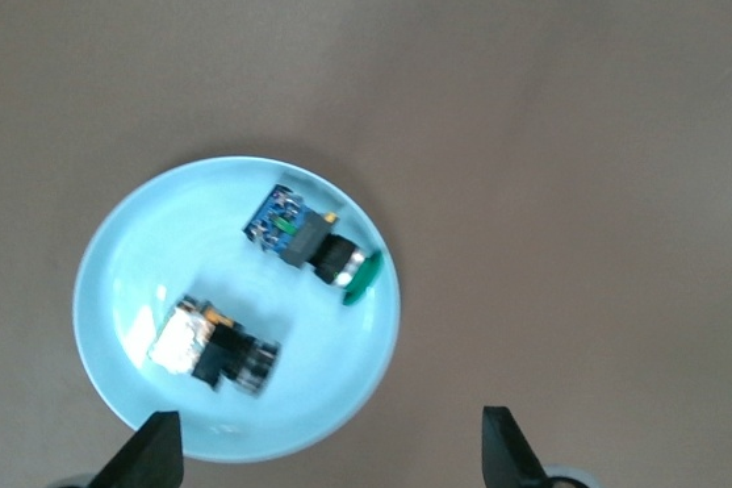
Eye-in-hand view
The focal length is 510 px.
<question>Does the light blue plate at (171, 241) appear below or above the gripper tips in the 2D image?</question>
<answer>above</answer>
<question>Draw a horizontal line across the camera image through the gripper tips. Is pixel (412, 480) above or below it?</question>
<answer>below</answer>
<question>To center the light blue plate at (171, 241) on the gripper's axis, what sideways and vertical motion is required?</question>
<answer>left 10.5 cm, up 4.1 cm</answer>
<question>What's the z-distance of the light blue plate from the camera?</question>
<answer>approximately 30.1 cm</answer>
